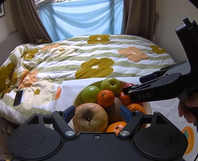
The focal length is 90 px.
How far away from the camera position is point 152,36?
111.4 cm

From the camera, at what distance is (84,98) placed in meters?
0.22

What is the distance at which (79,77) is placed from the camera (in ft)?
1.97

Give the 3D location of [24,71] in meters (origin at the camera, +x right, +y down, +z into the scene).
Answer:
(-0.653, -0.129, 0.634)

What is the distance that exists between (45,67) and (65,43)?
40.4 cm

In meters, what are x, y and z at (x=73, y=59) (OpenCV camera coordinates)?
(-0.209, -0.229, 0.755)

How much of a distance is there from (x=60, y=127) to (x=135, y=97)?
4.34 inches

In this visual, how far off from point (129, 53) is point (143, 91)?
0.74 meters

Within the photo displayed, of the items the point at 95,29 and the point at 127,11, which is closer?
the point at 127,11

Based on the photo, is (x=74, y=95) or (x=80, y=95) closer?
(x=80, y=95)

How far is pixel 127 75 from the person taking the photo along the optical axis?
0.57 meters

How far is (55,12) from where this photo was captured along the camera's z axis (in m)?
0.94

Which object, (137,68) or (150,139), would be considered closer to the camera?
(150,139)

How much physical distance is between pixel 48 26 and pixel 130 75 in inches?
55.99

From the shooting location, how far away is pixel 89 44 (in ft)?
3.01

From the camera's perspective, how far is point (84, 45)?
0.91m

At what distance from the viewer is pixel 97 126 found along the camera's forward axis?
155mm
